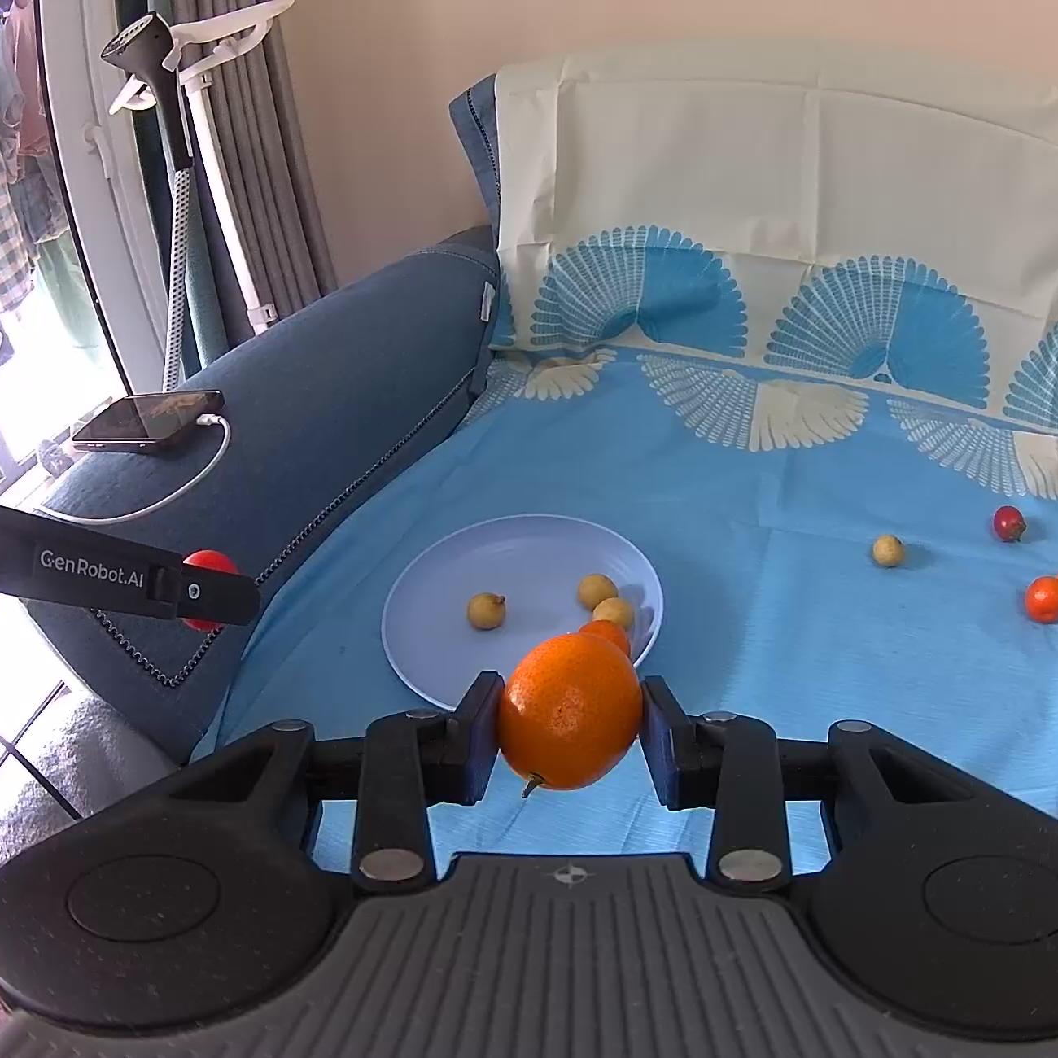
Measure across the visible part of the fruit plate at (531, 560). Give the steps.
True span: about 19.5 cm
Opposite edges: (381, 635), (654, 570)
Span in pixels = sqrt((654 - 381)^2 + (635 - 570)^2) = 281 px
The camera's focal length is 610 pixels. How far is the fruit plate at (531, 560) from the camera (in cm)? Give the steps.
Depth = focal length * true span / span in pixels = 610 * 19.5 / 281 = 42.3 cm
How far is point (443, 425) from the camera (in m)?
0.650
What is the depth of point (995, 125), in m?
0.416
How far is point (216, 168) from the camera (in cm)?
63.2
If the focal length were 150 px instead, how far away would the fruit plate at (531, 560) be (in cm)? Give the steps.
Depth = focal length * true span / span in pixels = 150 * 19.5 / 281 = 10.4 cm
